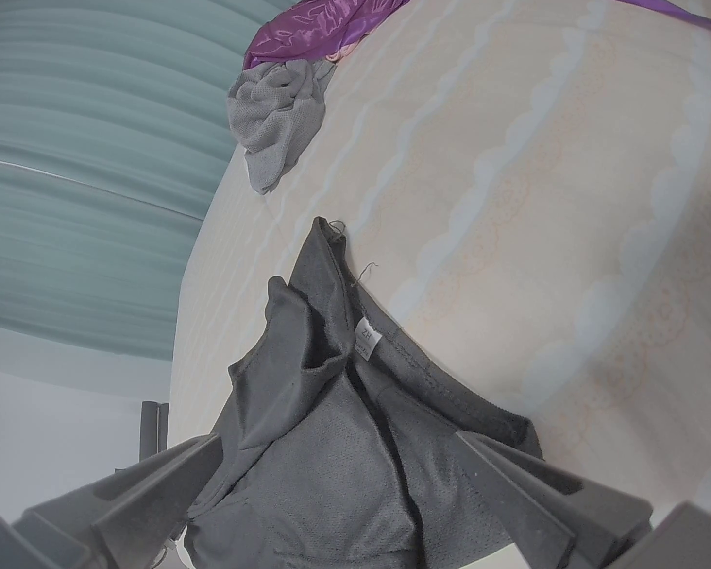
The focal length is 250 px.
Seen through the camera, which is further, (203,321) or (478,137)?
(203,321)

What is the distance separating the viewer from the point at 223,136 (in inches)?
48.62

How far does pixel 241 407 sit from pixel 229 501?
0.12 meters

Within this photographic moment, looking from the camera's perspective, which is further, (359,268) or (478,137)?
(359,268)

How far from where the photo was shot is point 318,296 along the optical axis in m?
0.17

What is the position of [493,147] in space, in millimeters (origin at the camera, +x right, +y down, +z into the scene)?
(74, -74, 119)

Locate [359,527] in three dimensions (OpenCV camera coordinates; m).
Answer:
(0.005, 0.124, 0.095)

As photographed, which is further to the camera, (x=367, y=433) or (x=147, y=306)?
(x=147, y=306)

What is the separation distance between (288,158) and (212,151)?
4.396 feet

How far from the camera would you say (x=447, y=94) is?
0.497 ft

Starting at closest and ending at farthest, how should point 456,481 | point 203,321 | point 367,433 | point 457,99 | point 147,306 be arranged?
point 456,481
point 367,433
point 457,99
point 203,321
point 147,306

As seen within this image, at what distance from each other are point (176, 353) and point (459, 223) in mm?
1073

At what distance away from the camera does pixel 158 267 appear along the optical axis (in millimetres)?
1518

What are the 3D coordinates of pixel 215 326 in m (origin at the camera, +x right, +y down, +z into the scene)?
(-0.258, 0.073, 0.418)

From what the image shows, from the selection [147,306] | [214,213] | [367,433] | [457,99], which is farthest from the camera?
[147,306]

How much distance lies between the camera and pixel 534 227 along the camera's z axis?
0.10 metres

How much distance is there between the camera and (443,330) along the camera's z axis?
0.12 meters

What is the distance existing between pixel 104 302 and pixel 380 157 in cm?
236.1

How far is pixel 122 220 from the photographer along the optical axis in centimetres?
120.8

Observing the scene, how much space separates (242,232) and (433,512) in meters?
0.47

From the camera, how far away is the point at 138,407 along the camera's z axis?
1.66 m

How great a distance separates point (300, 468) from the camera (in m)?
0.14

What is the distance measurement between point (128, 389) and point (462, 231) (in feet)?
8.97
